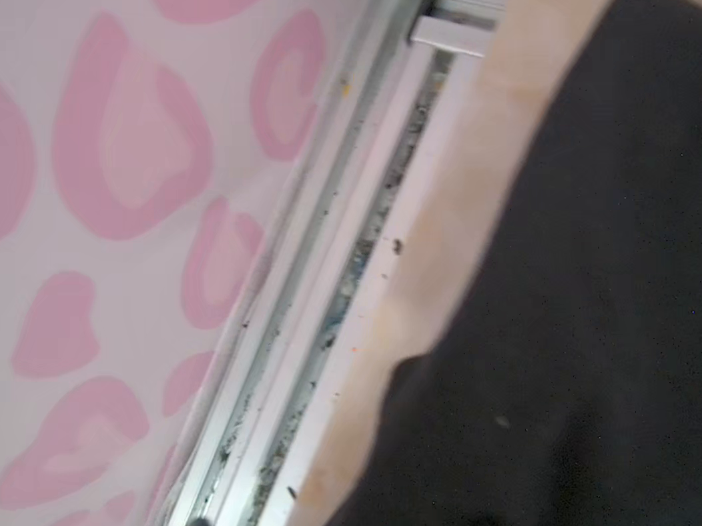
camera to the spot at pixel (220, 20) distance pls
15.4 cm, roughly.
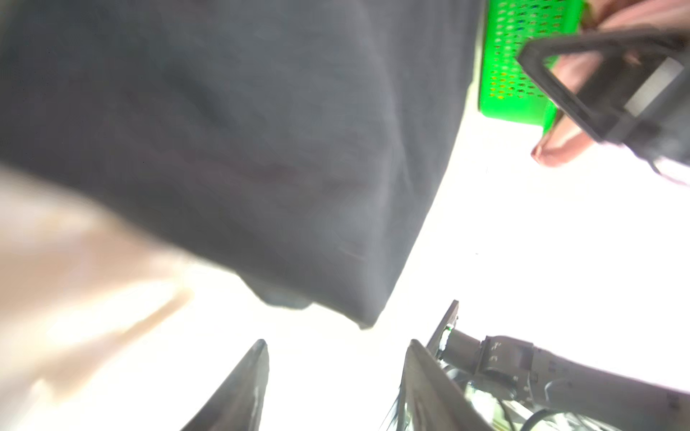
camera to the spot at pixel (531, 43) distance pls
17.0 cm, roughly.
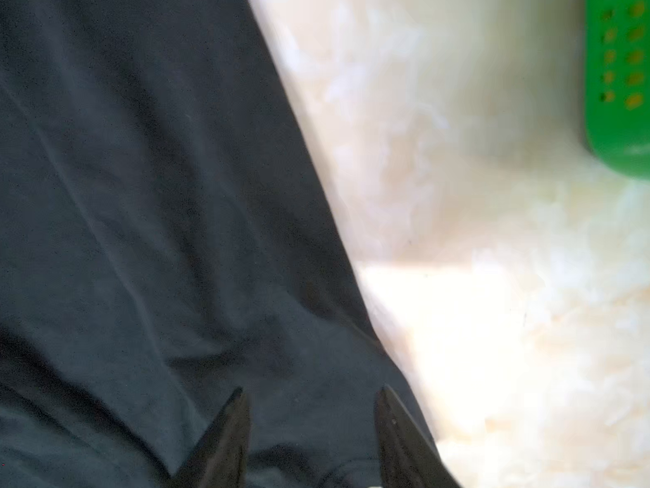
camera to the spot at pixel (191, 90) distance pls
12.1 cm, roughly.
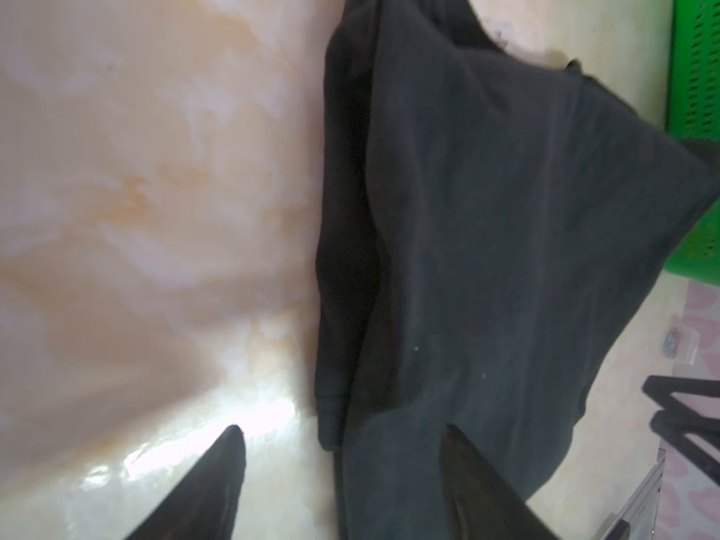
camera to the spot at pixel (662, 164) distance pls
23.6 cm, roughly.
